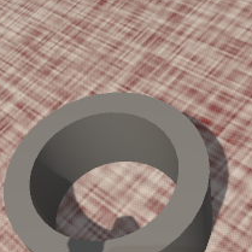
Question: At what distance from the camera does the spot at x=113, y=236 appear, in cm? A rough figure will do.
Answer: 28 cm.

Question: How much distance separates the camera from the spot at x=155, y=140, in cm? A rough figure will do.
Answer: 28 cm.

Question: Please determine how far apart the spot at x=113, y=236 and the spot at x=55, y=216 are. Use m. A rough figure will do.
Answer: 0.04 m.

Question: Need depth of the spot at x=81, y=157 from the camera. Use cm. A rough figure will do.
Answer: 30 cm.

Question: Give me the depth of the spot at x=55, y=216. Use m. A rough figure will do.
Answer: 0.29 m.

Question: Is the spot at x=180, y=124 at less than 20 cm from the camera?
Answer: No.

